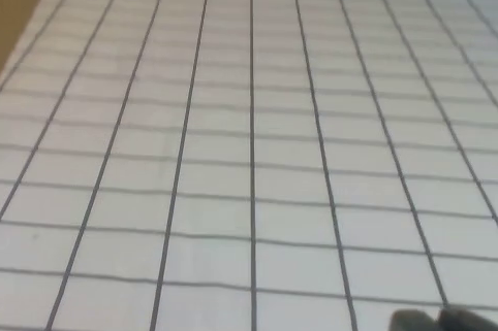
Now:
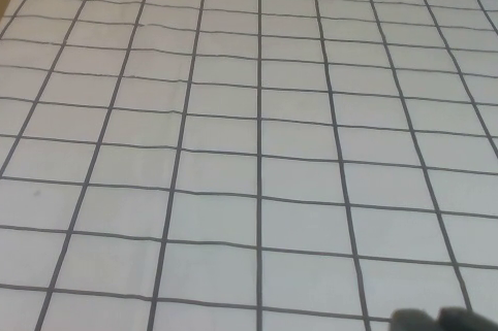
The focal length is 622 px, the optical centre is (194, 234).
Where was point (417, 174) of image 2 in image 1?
[408, 218]
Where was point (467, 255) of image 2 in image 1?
[459, 296]
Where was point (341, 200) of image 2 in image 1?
[333, 243]
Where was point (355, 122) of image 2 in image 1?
[346, 166]
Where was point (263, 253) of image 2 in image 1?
[258, 294]
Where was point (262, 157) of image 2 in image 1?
[256, 201]
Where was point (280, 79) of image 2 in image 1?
[272, 128]
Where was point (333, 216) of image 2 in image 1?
[325, 258]
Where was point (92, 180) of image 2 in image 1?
[89, 224]
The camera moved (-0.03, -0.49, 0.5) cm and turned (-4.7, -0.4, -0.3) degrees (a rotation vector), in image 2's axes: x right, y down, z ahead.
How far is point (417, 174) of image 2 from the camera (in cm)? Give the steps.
In image 1: (408, 218)
Lens distortion: small
Corrected for the turn = (408, 218) rotated by (4.7, 0.4, 0.3) degrees = (414, 168)
Parallax in y = 168 - 174 = -6 px, too small to triangulate
Estimated depth: about 35.1 cm
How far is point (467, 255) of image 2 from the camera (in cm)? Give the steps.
In image 1: (459, 296)
Lens distortion: small
Corrected for the turn = (459, 296) rotated by (4.7, 0.4, 0.3) degrees = (463, 246)
Parallax in y = 246 - 255 = -9 px, too small to triangulate
Estimated depth: about 30.7 cm
